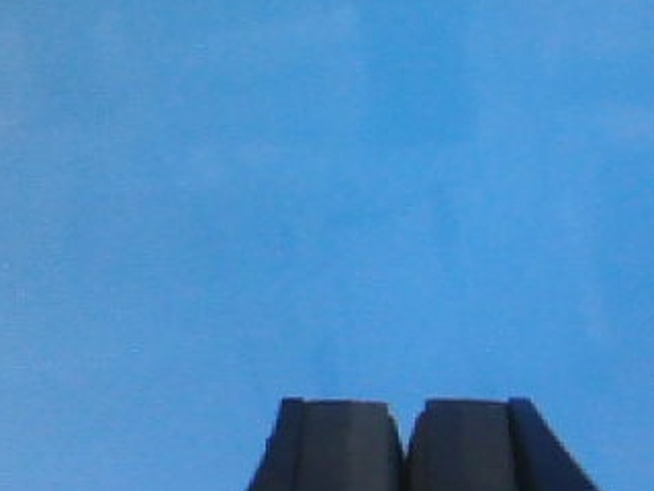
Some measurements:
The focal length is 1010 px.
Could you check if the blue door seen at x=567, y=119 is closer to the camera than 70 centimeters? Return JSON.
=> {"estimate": true}
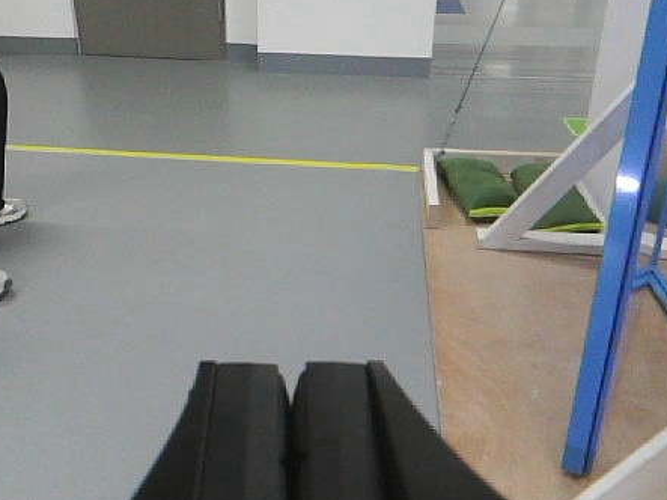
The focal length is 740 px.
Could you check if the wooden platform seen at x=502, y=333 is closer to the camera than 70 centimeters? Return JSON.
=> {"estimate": false}
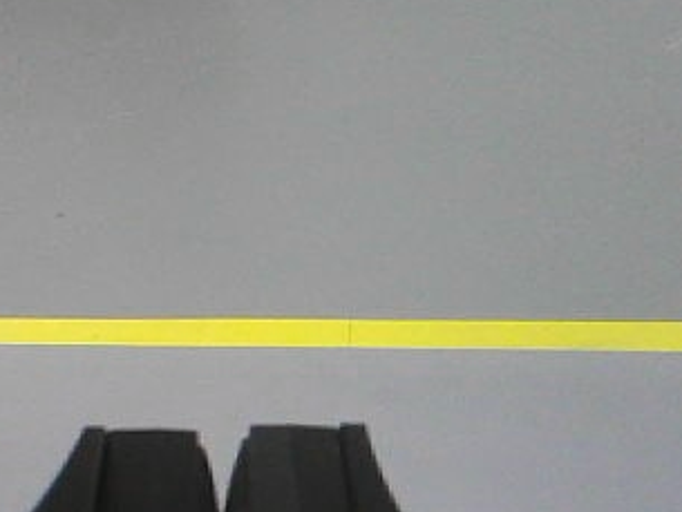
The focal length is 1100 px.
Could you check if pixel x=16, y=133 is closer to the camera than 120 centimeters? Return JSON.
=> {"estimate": false}
